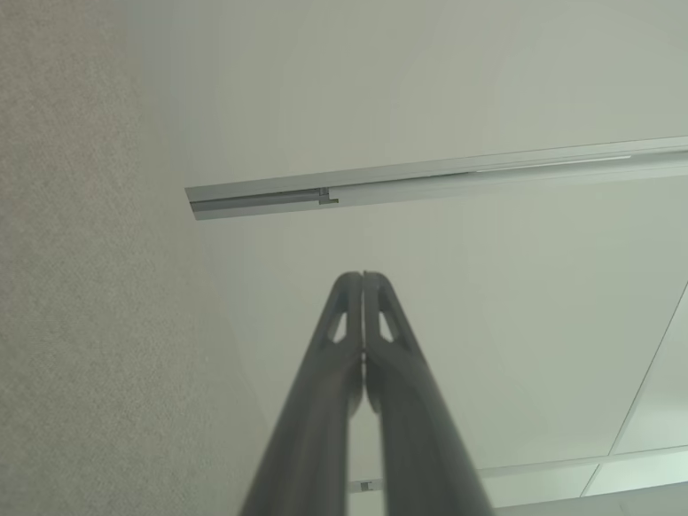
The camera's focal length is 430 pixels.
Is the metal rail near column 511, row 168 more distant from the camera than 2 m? no
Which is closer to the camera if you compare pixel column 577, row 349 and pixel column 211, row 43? Pixel column 211, row 43 is the nearer one.
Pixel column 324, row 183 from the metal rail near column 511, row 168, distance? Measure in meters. ~0.314 m
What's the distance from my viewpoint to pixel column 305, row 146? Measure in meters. Pixel column 305, row 146 sits about 0.673 m away.
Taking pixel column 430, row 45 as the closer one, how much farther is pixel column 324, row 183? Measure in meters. by 0.115 m
